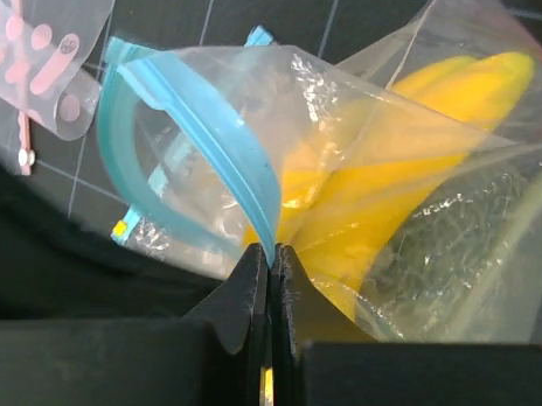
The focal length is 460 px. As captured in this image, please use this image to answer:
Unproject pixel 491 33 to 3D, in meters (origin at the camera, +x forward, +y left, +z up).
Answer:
(0.281, -0.138, 0.106)

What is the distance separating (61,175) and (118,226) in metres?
0.089

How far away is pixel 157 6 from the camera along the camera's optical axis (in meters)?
0.391

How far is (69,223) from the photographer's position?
142 mm

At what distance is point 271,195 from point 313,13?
0.785 ft

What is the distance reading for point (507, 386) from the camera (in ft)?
0.104

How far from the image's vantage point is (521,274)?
279 millimetres

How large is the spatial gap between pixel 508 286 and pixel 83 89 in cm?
38.7

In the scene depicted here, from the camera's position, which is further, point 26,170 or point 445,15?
point 26,170

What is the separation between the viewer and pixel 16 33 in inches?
18.01

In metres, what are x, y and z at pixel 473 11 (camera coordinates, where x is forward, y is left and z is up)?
(0.284, -0.128, 0.121)

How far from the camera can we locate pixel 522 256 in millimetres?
278

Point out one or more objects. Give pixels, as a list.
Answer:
- teal zipper (216, 116)

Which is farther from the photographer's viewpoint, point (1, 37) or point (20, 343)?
point (1, 37)

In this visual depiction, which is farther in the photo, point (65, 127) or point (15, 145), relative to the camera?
point (15, 145)

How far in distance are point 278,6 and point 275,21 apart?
0.037 feet

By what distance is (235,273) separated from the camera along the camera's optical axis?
112mm

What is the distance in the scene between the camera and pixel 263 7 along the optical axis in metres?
0.348
